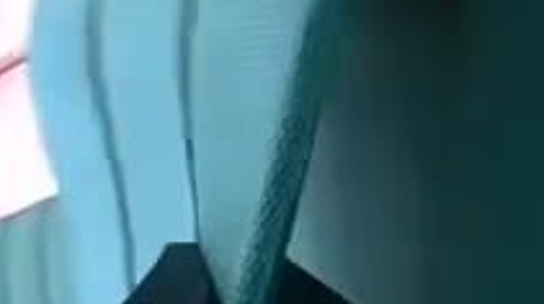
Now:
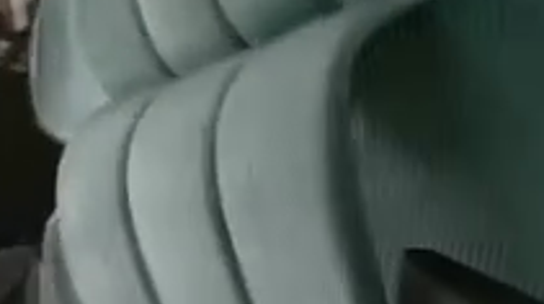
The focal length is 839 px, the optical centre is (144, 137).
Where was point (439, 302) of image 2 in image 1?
on the gripper
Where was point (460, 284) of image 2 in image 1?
on the gripper
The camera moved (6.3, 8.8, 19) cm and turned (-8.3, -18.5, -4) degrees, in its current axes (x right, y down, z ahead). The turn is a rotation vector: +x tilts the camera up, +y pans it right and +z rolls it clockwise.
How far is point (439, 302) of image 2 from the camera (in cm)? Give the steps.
Match in image 1: it moves with the camera, so can't triangulate
Depth ≈ 9.2 cm
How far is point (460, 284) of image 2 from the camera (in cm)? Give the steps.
Match in image 1: it moves with the camera, so can't triangulate
Depth ≈ 9.1 cm
